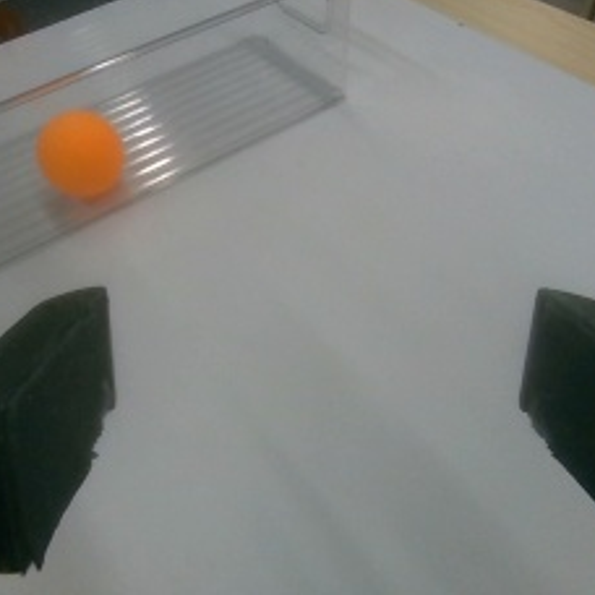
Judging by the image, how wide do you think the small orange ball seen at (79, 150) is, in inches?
approx. 1.5 in

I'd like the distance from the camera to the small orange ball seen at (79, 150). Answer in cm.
approx. 24.9 cm

